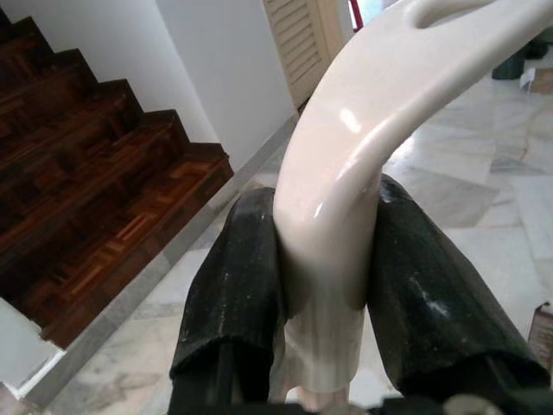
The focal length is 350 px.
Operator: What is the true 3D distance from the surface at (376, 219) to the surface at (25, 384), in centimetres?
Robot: Best guess: 126.4 cm.
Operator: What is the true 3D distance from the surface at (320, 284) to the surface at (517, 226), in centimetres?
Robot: Best guess: 112.4 cm.
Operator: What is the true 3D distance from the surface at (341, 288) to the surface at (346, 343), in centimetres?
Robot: Best guess: 2.8 cm.
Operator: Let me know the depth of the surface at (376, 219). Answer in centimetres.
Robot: Roughly 7.1 cm from the viewpoint.
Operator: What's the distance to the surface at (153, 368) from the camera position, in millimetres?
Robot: Depth: 996 mm.
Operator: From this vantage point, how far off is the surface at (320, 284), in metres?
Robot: 0.070 m.
